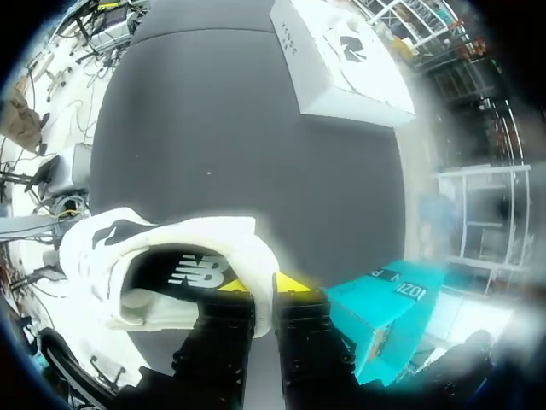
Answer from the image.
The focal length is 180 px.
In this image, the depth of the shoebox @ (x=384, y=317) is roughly 18.5 cm.
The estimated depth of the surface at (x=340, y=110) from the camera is 28.7 cm.
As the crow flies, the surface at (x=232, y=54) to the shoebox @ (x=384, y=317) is 53.3 cm.
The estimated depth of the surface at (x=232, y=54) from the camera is 26.1 cm.
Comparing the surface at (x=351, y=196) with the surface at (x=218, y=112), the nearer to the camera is the surface at (x=218, y=112).
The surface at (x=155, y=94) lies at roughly 22.8 cm from the camera.
